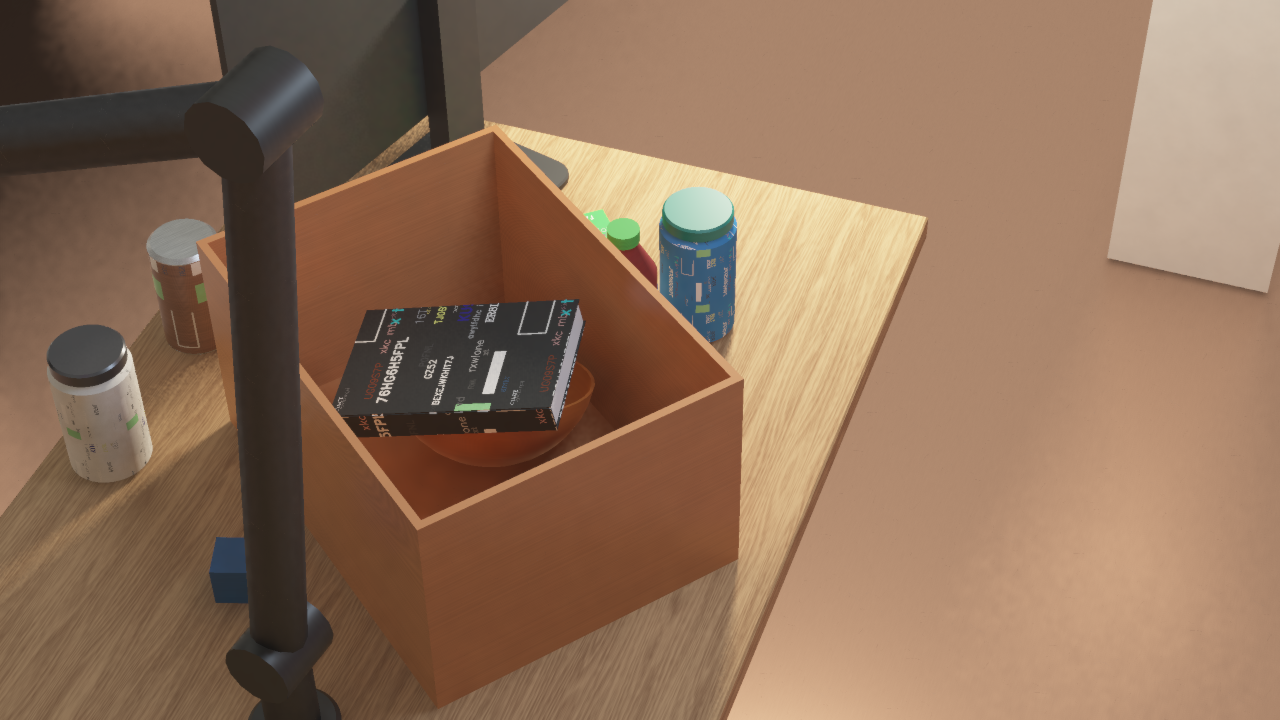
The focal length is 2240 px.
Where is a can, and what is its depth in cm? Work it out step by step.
Location: (181, 285)
Opposite edges: (180, 219), (181, 352)
Size in pixels = √((181 - 180)² + (352 - 219)²) = 133 px
True size ≈ 13.1 cm
Depth = focal length · true size / size in pixels = 2240 · 13.1 / 133 = 220.6 cm
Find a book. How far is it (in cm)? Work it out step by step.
Location: (461, 369)
Opposite edges: (344, 373), (574, 364)
Size in pixels = √((574 - 344)² + (373 - 364)²) = 230 px
True size ≈ 20.3 cm
Depth = focal length · true size / size in pixels = 2240 · 20.3 / 230 = 197.7 cm
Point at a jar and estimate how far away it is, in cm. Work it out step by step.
Location: (699, 258)
Opposite edges: (659, 265), (735, 265)
Size in pixels = 735 - 659 = 76 px
True size ≈ 7.1 cm
Depth = focal length · true size / size in pixels = 2240 · 7.1 / 76 = 209.3 cm
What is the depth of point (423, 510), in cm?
200.4
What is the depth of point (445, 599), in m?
1.765
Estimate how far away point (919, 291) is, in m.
3.427
